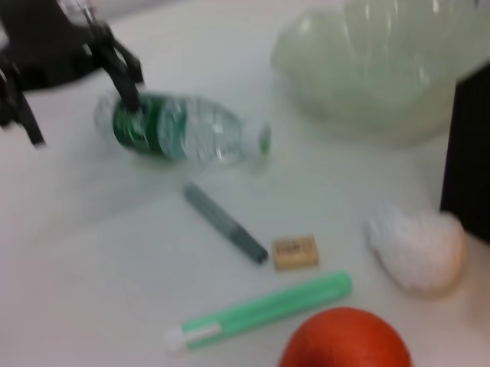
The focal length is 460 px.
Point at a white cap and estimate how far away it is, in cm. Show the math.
Position in the image: (256, 134)
Edges: (255, 158), (257, 123)
Size in the image = sqrt((257 - 255)**2 + (158 - 123)**2) = 35 px
Real size ~ 3.1 cm
Depth = focal length * real size / size in the image = 460 * 3.1 / 35 = 40.7 cm
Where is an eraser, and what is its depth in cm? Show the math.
Position in the image: (295, 252)
Edges: (273, 255), (316, 249)
Size in the image = sqrt((316 - 273)**2 + (255 - 249)**2) = 43 px
Real size ~ 3.1 cm
Depth = focal length * real size / size in the image = 460 * 3.1 / 43 = 33.2 cm
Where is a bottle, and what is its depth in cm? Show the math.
Position in the image: (174, 128)
Edges: (180, 159), (185, 96)
Size in the image = sqrt((185 - 180)**2 + (159 - 96)**2) = 63 px
Real size ~ 5.8 cm
Depth = focal length * real size / size in the image = 460 * 5.8 / 63 = 42.3 cm
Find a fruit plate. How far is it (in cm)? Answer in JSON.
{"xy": [375, 65], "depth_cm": 53.2}
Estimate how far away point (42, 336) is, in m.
0.327
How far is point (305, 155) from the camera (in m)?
0.434
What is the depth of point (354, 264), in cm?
33.1
